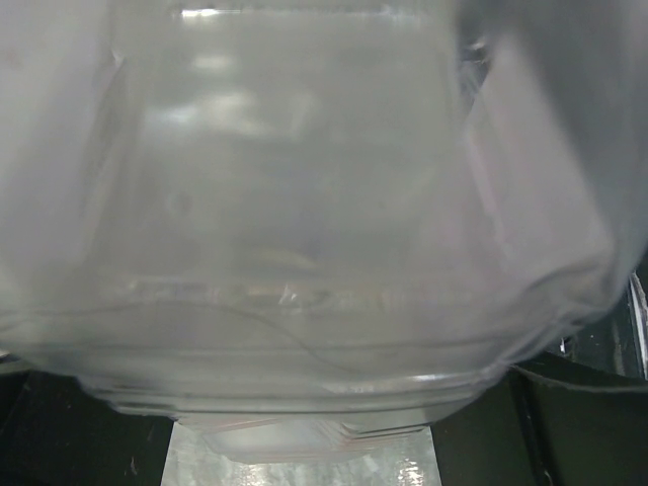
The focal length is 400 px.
Pick the farther one: pixel (277, 44) or pixel (280, 236). pixel (277, 44)
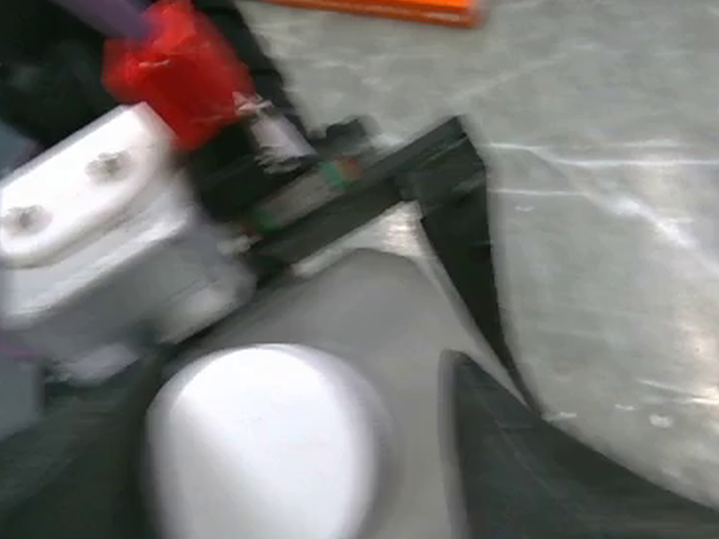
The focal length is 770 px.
Pick the farther one: pixel (575, 198) or pixel (198, 301). pixel (575, 198)
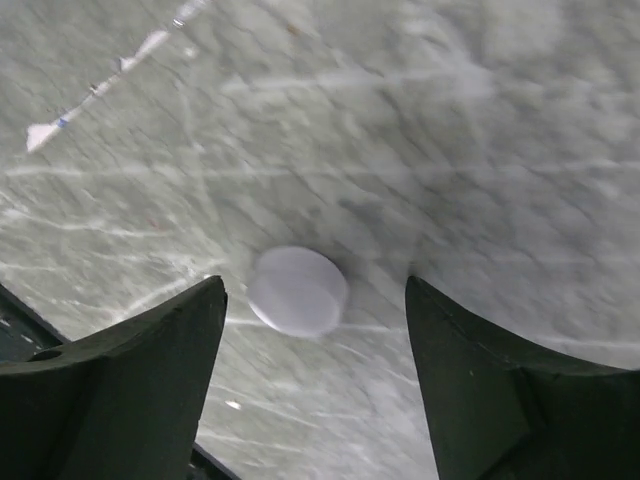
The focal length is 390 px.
Pick the farther one: pixel (215, 128) or pixel (478, 309). pixel (478, 309)
